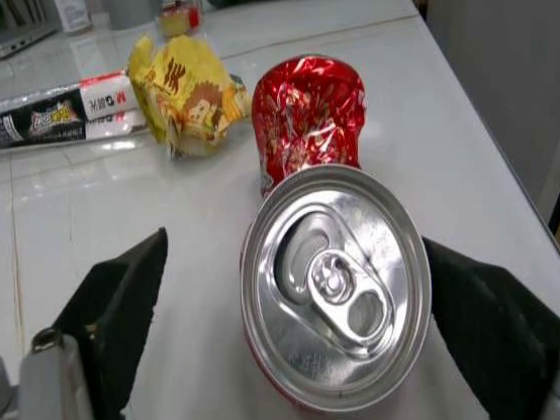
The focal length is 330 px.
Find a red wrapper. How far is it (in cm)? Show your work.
Location: (312, 109)
Edges: (254, 128), (365, 114)
Size in pixels = √((365 − 254)² + (128 − 114)²) = 112 px
True size ≈ 5.4 cm
Depth = focal length × true size / size in pixels = 330 × 5.4 / 112 = 15.9 cm
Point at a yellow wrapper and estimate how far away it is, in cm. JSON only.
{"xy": [187, 94], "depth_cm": 23.3}
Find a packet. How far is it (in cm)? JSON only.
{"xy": [42, 113], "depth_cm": 26.7}
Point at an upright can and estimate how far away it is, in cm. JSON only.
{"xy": [337, 287], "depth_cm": 9.5}
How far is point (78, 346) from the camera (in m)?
0.078
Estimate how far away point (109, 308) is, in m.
0.086
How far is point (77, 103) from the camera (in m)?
0.265
